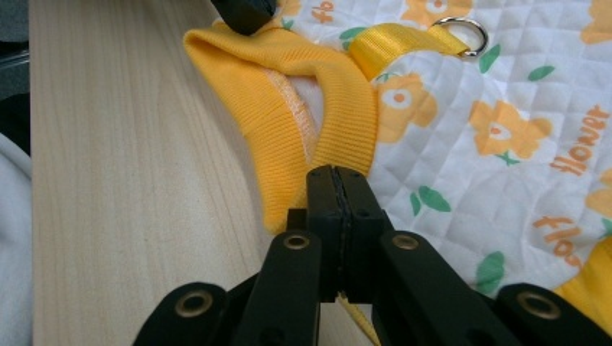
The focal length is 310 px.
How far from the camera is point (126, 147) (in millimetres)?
146

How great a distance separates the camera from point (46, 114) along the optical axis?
156mm

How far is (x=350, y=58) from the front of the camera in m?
0.110

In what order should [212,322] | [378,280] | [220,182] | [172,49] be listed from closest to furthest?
[212,322] → [378,280] → [220,182] → [172,49]

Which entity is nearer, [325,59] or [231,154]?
[325,59]

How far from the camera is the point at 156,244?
12.6 cm

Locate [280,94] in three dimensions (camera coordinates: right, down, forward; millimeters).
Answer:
(-9, -29, 115)

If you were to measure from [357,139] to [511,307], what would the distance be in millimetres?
55

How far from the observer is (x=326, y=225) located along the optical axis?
0.245 ft

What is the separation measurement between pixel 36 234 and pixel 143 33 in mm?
118

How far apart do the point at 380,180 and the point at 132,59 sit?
152 millimetres

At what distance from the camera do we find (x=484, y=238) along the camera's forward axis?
97mm

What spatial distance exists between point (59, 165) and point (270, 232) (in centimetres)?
10.6

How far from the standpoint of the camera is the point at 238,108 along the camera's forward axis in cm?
12.0

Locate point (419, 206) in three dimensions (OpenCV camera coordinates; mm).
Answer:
(38, 11, 103)

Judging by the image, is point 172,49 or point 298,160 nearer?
point 298,160

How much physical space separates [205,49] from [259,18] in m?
0.028

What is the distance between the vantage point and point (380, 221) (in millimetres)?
73

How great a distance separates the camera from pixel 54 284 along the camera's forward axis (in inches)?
4.75

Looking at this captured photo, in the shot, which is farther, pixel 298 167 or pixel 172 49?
pixel 172 49

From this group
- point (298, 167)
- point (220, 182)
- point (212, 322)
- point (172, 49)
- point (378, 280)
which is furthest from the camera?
point (172, 49)

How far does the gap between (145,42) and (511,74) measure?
0.635ft

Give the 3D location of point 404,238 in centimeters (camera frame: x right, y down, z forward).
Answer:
(2.3, 1.5, 7.2)
